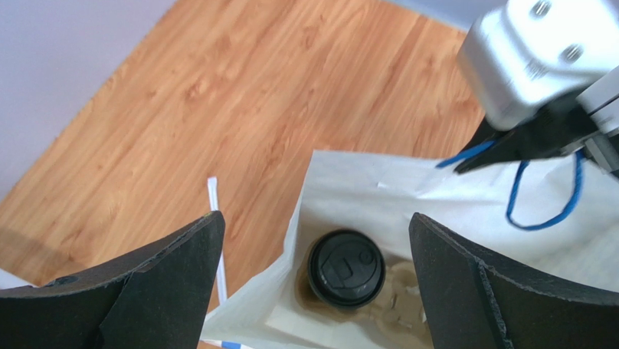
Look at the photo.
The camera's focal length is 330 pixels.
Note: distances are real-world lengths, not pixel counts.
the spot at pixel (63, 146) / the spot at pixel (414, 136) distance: 58.0 centimeters.
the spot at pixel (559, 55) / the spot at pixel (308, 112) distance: 47.7 centimeters.
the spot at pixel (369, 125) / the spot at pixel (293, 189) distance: 17.2 centimeters.
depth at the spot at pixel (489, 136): 22.0 centimeters.
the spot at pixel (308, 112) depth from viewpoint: 57.3 centimeters.
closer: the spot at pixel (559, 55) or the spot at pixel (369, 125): The spot at pixel (559, 55).
